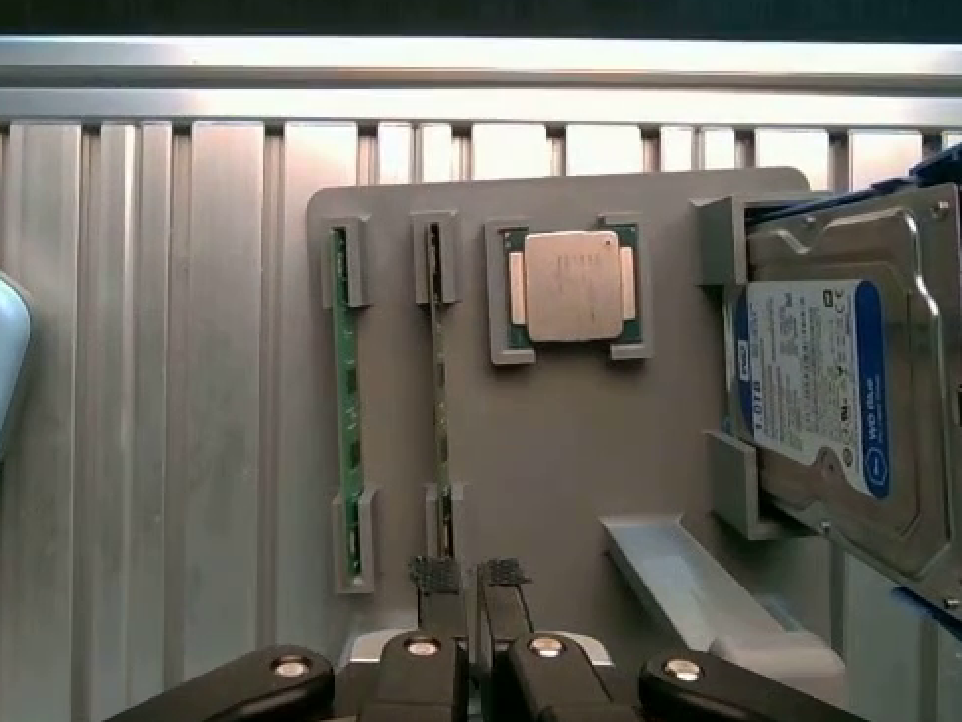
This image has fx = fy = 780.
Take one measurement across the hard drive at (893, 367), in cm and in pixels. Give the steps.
True span ≈ 10.1 cm
Opposite edges: (882, 195), (907, 588)
Apparent span = sqrt((907 - 882)^2 + (588 - 195)^2) = 394 px
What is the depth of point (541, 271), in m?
0.308
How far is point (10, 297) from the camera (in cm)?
29.6
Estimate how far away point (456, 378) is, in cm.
32.1
